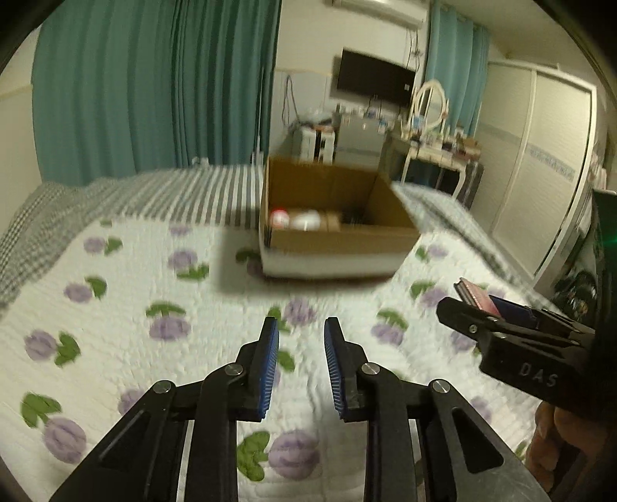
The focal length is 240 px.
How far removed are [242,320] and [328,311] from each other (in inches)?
4.39

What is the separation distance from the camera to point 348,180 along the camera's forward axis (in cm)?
42.6

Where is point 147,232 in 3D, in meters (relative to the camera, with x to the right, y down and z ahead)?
(-0.255, -0.053, 0.341)

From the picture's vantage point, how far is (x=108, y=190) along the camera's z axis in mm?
449

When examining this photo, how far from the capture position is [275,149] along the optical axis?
202.7 cm

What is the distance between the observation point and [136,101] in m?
0.998

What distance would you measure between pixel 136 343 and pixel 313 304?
23.0 cm

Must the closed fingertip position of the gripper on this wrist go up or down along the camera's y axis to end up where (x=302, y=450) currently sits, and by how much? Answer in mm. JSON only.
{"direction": "down", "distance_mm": 122}

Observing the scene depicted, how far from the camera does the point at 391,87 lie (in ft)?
5.223

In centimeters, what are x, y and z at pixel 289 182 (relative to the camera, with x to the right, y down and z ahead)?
(-1.7, -14.7, 41.4)

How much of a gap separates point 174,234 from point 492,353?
1.381 feet

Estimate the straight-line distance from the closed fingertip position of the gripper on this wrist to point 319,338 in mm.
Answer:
154

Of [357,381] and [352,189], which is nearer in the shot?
[357,381]

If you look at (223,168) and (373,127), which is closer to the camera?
(223,168)

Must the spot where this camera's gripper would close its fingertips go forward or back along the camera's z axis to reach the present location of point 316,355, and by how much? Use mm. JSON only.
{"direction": "forward", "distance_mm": 118}

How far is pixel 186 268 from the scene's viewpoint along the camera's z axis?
314mm

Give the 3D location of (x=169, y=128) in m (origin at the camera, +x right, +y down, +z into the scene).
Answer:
(-1.161, -1.213, 1.644)

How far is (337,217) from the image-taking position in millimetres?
456

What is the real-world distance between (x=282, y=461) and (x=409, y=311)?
0.260m

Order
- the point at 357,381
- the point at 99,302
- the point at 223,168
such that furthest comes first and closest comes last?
1. the point at 223,168
2. the point at 99,302
3. the point at 357,381

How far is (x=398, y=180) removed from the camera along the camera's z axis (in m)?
1.952

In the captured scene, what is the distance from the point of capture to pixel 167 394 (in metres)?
0.057

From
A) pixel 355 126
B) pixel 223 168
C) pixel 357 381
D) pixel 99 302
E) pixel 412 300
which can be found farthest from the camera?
pixel 355 126

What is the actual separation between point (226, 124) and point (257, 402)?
2.295 metres

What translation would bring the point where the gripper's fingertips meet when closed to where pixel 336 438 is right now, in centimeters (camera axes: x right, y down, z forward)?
(3.4, 11.8, 3.6)

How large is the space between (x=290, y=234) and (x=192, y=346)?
166 mm
